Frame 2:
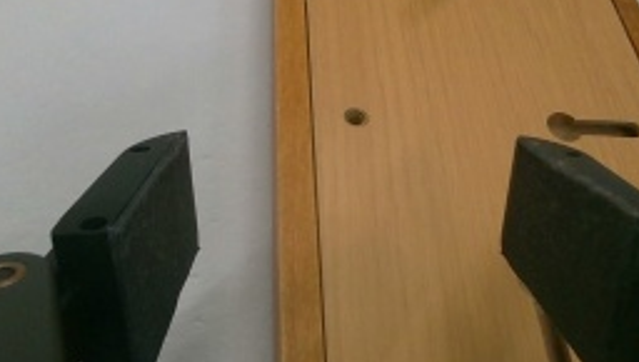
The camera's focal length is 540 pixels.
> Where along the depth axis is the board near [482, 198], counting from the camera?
~13.2 cm
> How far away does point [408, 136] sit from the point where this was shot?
~13.9 cm
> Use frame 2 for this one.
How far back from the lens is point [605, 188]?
~8.3 cm
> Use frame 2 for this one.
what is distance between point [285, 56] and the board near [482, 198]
~6.4 cm
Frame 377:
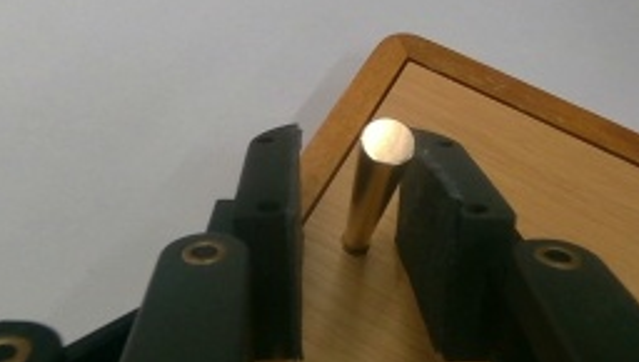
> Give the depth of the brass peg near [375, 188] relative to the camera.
~8.4 cm
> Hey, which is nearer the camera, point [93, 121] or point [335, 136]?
Point [335, 136]
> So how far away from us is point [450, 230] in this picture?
~7.9 cm
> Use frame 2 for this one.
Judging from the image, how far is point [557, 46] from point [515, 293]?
~8.3 cm
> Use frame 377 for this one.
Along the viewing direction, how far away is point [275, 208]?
~8.1 cm
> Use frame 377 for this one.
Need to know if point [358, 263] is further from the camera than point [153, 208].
Nope
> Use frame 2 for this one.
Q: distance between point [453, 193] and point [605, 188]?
~5.0 cm
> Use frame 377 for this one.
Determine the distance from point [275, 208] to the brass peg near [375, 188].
~1.6 cm
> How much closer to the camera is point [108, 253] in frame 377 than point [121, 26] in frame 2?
4.4 cm
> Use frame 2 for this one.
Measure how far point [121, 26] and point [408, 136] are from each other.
~10.0 cm
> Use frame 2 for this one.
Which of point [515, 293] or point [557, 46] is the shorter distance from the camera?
Point [515, 293]
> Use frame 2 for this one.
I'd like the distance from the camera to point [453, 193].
~13.2 cm
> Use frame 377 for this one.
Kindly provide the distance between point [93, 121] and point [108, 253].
~4.0 cm
